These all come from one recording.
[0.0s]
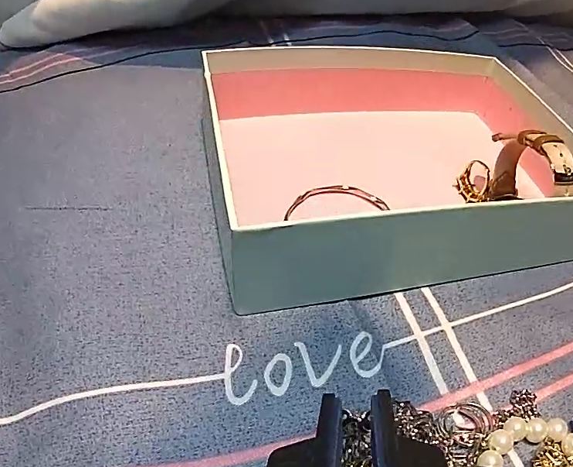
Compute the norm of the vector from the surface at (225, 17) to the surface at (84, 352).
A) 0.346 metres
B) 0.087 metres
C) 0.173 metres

A

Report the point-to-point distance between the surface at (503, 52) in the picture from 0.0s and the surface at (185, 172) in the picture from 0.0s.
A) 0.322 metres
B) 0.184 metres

A

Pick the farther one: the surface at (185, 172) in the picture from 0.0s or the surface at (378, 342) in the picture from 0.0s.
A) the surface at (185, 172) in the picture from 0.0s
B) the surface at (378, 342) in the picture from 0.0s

A

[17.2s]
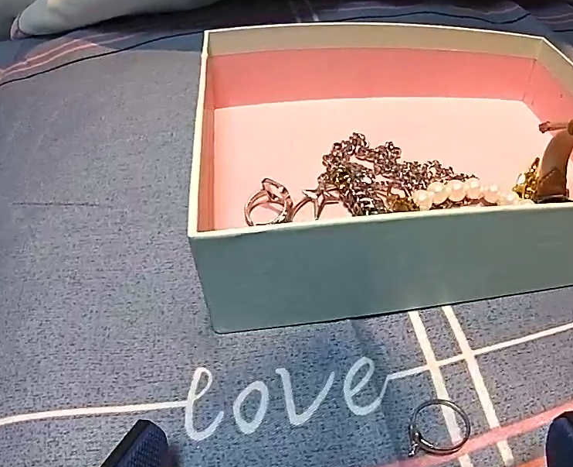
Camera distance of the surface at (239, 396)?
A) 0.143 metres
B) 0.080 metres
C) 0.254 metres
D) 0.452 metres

A

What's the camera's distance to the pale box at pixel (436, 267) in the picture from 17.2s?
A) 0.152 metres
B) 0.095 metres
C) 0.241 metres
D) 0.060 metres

A

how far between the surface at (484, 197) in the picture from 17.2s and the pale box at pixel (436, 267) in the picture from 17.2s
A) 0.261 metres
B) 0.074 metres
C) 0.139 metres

B

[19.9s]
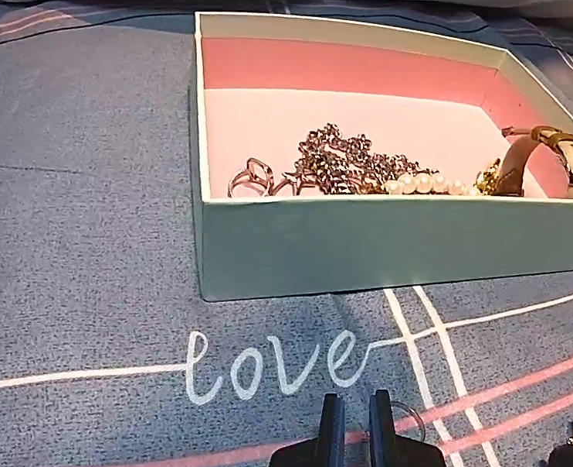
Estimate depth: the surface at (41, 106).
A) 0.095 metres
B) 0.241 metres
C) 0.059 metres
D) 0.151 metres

B

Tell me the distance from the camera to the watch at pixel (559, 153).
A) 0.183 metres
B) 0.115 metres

A

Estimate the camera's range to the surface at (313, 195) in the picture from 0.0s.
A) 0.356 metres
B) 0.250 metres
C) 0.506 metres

B

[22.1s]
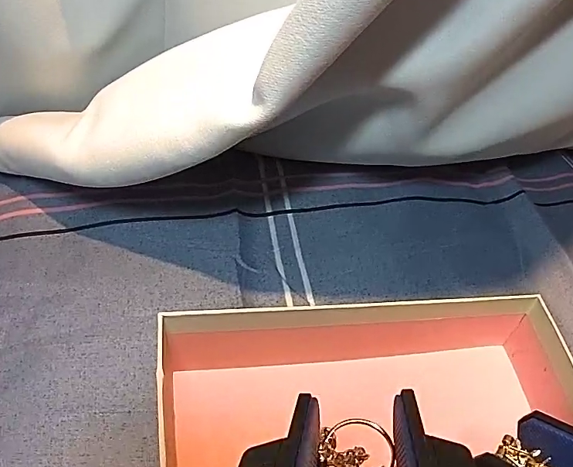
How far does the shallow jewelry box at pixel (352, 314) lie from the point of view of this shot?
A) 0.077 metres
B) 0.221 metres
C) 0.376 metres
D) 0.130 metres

B

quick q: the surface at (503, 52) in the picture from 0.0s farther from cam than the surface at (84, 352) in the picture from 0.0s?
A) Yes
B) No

A

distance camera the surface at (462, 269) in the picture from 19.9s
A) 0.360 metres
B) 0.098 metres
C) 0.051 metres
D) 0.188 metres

D

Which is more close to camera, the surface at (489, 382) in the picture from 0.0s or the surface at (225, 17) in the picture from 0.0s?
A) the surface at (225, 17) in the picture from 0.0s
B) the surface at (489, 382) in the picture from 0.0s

B

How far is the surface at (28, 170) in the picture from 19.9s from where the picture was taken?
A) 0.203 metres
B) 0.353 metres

A

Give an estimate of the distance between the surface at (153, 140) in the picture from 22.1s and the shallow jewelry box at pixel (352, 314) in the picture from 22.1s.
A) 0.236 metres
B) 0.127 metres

B

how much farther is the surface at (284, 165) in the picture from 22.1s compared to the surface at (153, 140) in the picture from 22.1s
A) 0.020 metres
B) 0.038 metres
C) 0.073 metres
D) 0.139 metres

D

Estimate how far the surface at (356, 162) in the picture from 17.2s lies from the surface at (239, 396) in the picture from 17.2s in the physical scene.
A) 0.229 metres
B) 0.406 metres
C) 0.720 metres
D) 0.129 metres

D

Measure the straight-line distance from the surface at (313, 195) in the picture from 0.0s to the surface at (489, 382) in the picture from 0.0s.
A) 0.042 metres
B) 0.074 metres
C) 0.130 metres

C

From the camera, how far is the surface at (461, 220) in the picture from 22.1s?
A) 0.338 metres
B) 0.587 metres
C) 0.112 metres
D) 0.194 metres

A

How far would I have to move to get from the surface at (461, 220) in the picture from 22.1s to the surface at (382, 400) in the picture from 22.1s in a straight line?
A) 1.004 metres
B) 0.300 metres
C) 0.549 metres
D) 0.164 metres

D

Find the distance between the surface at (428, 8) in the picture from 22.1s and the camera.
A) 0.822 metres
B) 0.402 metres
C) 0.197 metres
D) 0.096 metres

C

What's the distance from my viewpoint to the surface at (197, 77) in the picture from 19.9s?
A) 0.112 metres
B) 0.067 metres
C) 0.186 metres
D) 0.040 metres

C

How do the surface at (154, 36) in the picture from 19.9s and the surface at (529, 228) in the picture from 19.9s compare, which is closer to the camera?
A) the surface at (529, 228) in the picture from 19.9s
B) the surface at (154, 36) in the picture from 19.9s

A

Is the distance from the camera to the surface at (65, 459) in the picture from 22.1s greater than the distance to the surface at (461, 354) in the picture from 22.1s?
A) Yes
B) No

B

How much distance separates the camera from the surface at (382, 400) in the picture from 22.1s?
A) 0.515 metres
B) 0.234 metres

B

